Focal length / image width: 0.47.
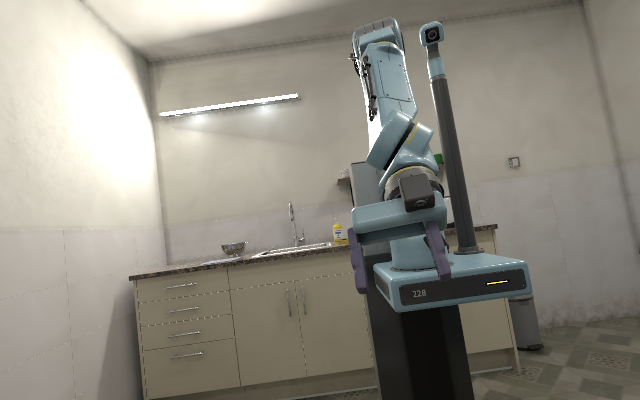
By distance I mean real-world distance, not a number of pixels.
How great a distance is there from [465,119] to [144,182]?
8.647 feet

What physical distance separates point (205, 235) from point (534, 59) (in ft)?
10.312

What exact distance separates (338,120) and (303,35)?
77.1 cm

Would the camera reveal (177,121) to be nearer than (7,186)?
No

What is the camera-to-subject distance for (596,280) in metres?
2.511

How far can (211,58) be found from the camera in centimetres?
270.3

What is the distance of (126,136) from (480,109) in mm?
2787

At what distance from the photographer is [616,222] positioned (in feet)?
8.355

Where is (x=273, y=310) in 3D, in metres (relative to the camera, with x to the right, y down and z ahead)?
(-0.289, 0.686, 1.949)

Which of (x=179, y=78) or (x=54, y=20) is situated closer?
(x=54, y=20)

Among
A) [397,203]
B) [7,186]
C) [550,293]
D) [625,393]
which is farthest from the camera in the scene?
[550,293]

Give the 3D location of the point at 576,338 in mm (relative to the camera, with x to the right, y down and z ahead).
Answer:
(1832, 989, 2241)

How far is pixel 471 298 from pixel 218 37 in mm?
2618

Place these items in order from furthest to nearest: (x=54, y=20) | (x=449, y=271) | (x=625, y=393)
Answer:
(x=54, y=20), (x=625, y=393), (x=449, y=271)

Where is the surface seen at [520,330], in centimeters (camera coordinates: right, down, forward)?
(138.9, 90.4, 217.3)

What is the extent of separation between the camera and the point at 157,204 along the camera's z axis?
2552 millimetres

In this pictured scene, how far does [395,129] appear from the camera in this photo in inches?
16.06

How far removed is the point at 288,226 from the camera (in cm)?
257.1

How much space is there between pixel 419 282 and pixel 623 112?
294.9 cm

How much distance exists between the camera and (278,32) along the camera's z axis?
2.551 metres

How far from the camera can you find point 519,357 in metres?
2.088

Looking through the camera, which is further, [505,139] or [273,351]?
[505,139]

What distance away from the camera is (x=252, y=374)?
6.295 ft
